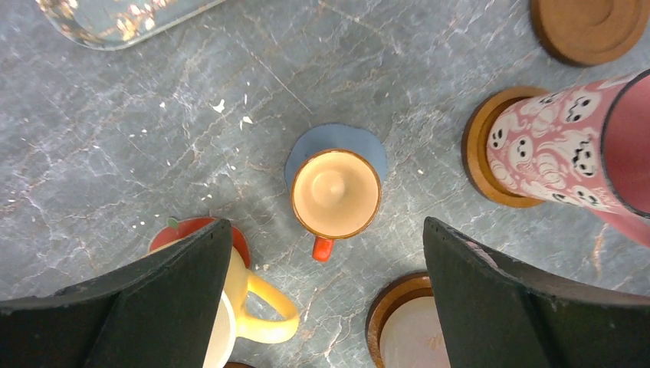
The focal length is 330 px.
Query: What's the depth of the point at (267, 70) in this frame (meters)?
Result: Close to 0.278m.
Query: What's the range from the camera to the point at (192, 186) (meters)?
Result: Around 0.281m.
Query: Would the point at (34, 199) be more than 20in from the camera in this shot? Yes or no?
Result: no
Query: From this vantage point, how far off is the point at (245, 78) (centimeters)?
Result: It's 27.7cm away.
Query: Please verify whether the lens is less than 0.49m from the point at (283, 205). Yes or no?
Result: yes
